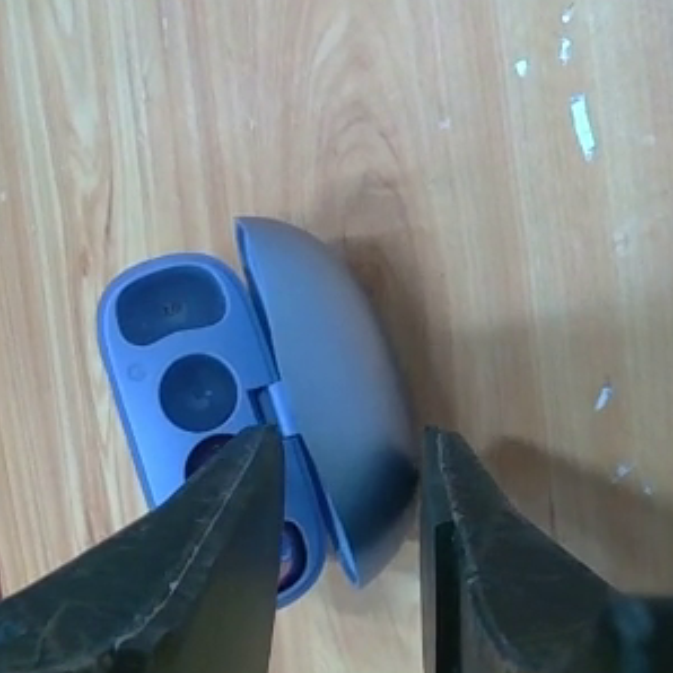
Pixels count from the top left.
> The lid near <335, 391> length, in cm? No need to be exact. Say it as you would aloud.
Five centimetres.
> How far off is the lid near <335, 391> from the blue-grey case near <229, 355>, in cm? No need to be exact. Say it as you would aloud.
Two centimetres.
